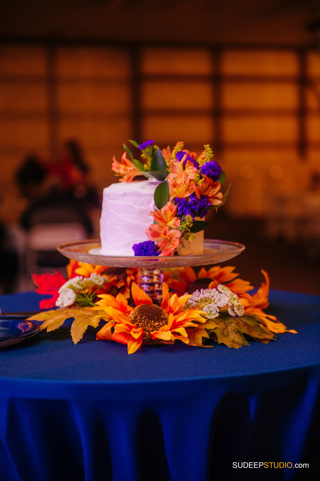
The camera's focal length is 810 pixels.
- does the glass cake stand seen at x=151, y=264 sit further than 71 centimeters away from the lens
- yes
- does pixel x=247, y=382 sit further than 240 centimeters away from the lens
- no
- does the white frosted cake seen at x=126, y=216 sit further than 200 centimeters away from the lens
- no
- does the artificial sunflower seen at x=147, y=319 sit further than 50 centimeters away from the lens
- yes
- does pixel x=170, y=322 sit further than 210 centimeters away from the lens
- no
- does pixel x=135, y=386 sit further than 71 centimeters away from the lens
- yes
